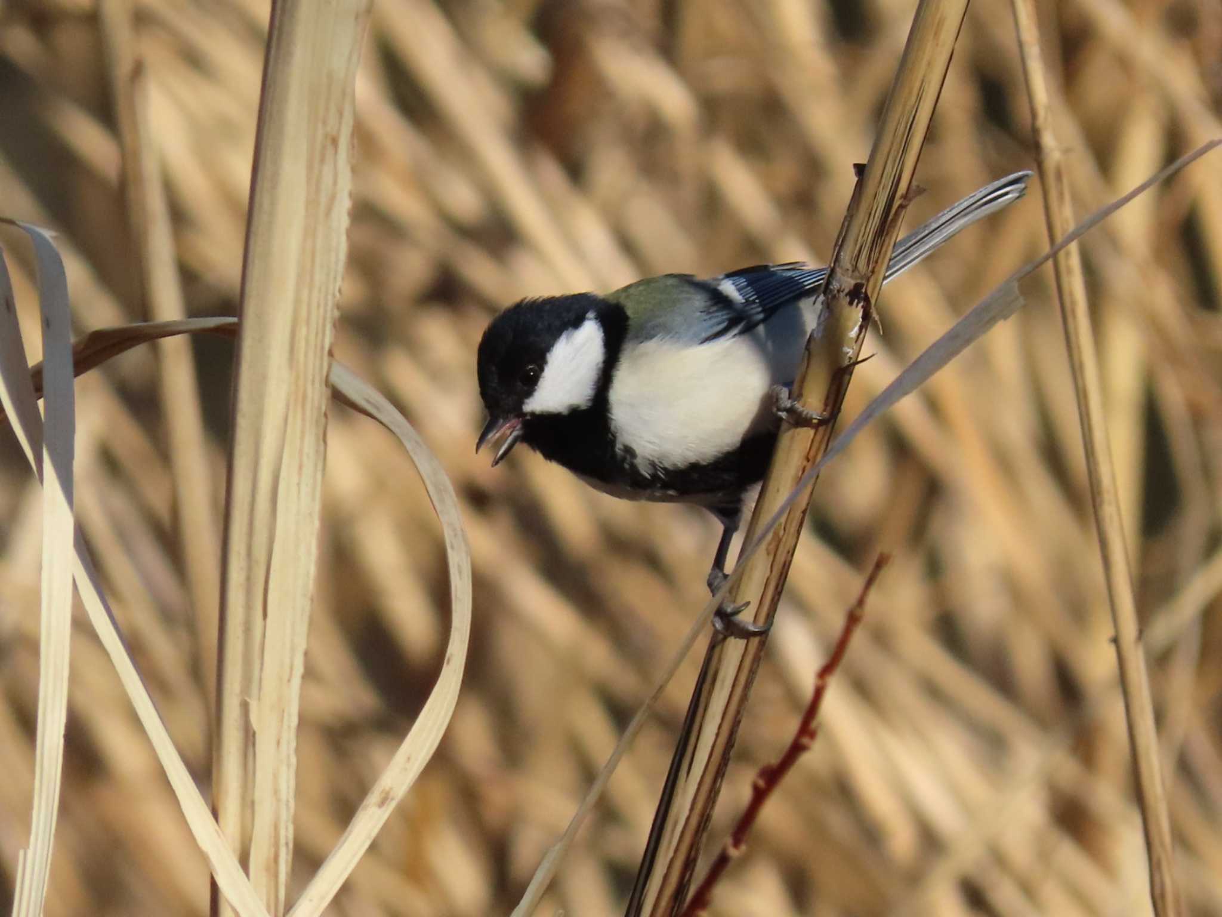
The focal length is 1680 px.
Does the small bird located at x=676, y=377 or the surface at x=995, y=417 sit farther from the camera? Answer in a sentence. For the small bird located at x=676, y=377 versus the surface at x=995, y=417, the deeper object is the surface at x=995, y=417.
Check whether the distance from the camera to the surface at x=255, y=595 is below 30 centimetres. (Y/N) Y
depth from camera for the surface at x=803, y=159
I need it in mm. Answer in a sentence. Seen from the camera, the surface at x=803, y=159 lies at a depth of 486 millimetres.
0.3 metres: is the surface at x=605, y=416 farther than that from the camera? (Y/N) Y
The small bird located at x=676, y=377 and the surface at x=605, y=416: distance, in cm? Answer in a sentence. The small bird located at x=676, y=377 and the surface at x=605, y=416 are 1.9 centimetres apart.
